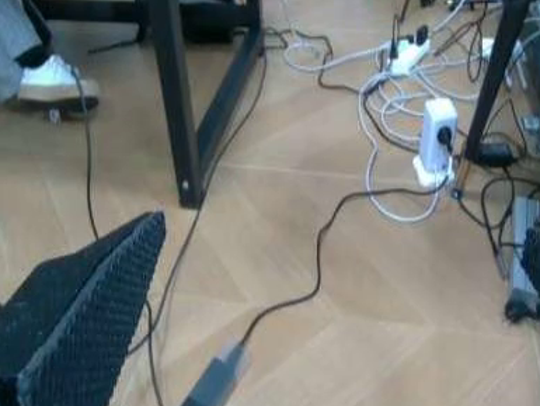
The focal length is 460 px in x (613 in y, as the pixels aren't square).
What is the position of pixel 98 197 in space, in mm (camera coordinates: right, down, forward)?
(-461, -9, 1285)

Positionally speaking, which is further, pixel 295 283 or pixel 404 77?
pixel 404 77

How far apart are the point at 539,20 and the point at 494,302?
0.96 metres

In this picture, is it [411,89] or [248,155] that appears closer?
[248,155]

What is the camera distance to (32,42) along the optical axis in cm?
144.4

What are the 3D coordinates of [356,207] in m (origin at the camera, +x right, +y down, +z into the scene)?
(0.232, 0.010, 1.181)

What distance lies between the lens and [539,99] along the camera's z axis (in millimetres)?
1288

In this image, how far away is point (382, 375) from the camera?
0.86m

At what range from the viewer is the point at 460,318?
93.5 cm

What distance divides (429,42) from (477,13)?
39.0 centimetres

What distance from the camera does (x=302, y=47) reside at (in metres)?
1.81

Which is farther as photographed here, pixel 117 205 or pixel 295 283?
pixel 117 205

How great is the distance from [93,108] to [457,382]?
4.292 ft

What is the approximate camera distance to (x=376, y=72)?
64.72 inches

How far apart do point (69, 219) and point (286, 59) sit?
0.90 meters

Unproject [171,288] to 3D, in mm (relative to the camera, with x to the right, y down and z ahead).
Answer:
(-218, 147, 1049)

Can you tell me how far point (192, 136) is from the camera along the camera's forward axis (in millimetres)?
1146

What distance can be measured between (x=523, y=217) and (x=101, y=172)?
114.2 cm

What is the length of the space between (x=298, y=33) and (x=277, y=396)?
4.339 ft

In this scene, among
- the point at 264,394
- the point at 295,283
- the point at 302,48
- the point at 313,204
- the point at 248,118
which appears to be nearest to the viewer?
the point at 264,394

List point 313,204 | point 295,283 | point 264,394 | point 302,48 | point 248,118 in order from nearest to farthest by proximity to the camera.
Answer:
1. point 264,394
2. point 295,283
3. point 313,204
4. point 248,118
5. point 302,48

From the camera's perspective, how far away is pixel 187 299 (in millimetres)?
1025

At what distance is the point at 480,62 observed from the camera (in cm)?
165.4
